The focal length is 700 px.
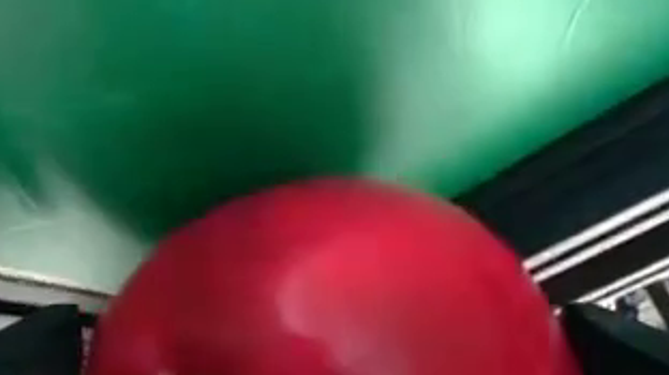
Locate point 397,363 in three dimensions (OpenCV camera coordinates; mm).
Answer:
(7, 19, 77)

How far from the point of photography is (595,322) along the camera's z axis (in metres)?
0.100

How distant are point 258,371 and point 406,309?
18 millimetres

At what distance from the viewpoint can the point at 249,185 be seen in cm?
11.2

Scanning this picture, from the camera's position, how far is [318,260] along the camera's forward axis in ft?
0.265

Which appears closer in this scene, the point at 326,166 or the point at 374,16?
the point at 374,16

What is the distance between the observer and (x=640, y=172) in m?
0.135

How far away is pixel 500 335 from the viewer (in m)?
0.083

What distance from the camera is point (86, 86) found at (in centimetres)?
8.1

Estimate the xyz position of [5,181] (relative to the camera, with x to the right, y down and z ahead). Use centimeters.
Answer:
(-4.4, -0.1, 9.0)

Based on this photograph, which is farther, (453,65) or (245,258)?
(453,65)

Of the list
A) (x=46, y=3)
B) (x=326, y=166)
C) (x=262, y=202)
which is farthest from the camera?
(x=326, y=166)

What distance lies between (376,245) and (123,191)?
4.1 centimetres

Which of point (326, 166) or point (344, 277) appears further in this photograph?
point (326, 166)

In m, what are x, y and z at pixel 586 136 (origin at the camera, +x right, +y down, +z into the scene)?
(0.047, -0.009, 0.135)

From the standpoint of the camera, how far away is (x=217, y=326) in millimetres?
79

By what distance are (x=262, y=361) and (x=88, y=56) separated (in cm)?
3.9

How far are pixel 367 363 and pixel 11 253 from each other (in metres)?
0.062

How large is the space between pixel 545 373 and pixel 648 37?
0.061 metres

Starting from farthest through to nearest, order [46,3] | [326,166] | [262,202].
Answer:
[326,166], [262,202], [46,3]

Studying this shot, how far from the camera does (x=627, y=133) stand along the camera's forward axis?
0.444 feet

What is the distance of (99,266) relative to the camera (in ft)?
0.387
